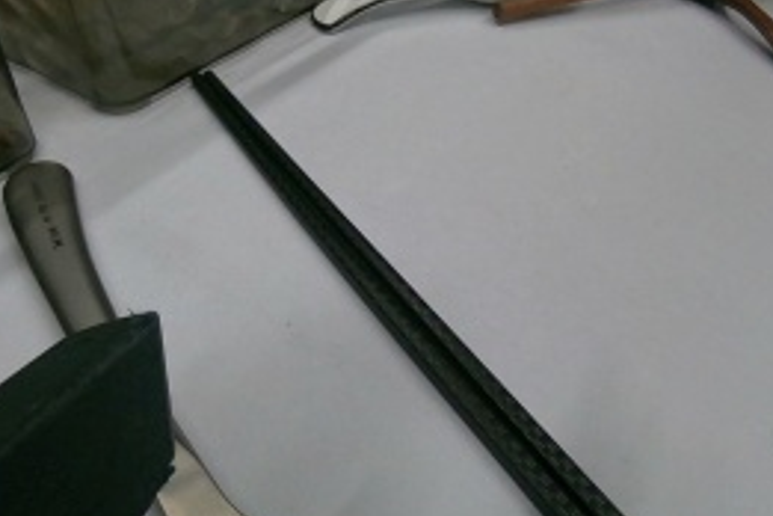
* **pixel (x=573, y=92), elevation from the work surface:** 0.0 inches
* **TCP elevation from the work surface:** 1.8 inches
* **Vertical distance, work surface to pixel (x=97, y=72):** 0.6 inches
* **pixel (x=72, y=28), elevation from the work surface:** 1.1 inches
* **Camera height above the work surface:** 5.3 inches
